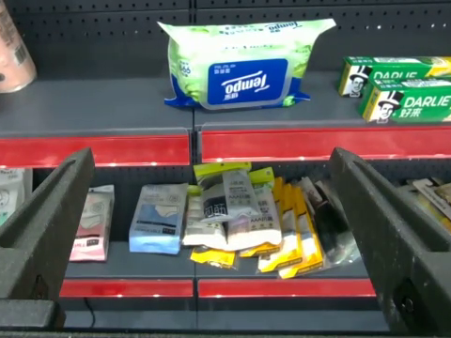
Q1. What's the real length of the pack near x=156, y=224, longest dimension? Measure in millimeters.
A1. 175 mm

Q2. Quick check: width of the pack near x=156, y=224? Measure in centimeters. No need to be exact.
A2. 12 cm

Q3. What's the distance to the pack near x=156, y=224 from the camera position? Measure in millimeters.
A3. 735 mm

